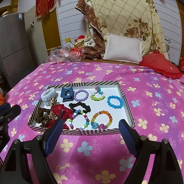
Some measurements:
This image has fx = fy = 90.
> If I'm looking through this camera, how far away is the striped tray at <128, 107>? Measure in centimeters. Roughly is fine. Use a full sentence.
In camera coordinates, the striped tray at <128, 107> has a depth of 25 centimetres.
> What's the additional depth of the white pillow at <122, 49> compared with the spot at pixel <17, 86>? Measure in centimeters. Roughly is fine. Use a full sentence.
The white pillow at <122, 49> is more remote from the camera than the spot at pixel <17, 86> by 24 centimetres.
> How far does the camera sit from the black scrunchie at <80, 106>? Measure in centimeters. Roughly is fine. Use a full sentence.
Measured from the camera, the black scrunchie at <80, 106> is 31 centimetres away.
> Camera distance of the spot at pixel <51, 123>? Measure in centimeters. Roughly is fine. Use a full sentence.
The range from the camera to the spot at pixel <51, 123> is 23 centimetres.
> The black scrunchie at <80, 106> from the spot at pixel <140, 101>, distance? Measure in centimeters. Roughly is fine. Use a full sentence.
The vector from the black scrunchie at <80, 106> to the spot at pixel <140, 101> has a length of 24 centimetres.
